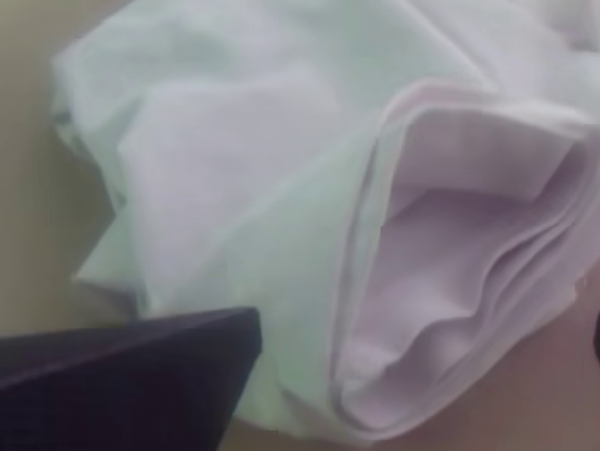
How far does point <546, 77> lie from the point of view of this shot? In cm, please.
18.4 cm.
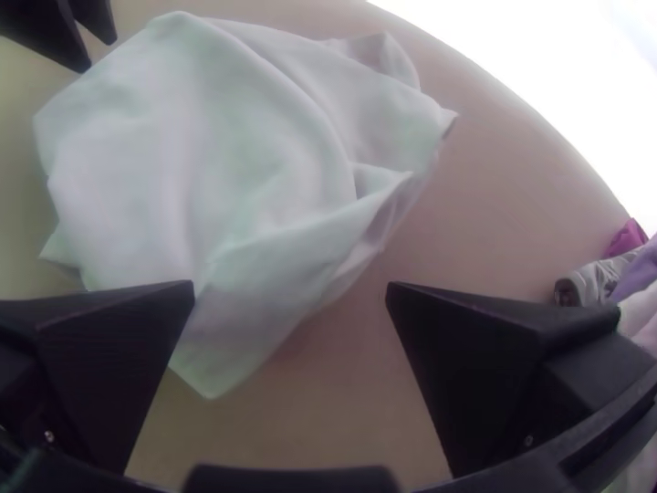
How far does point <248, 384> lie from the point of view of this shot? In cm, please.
16.9 cm.
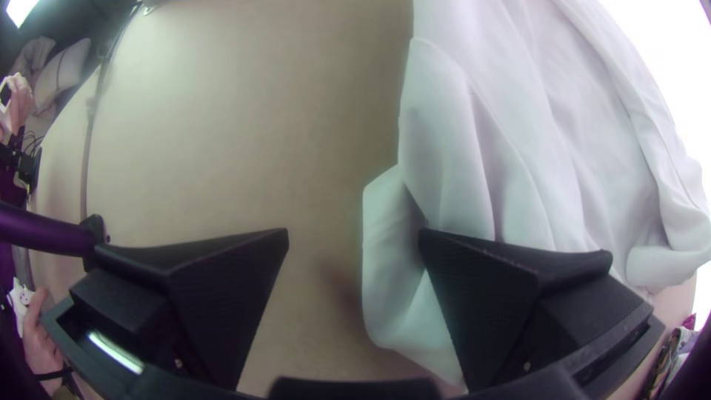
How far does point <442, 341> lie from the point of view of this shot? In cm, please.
9.6 cm.
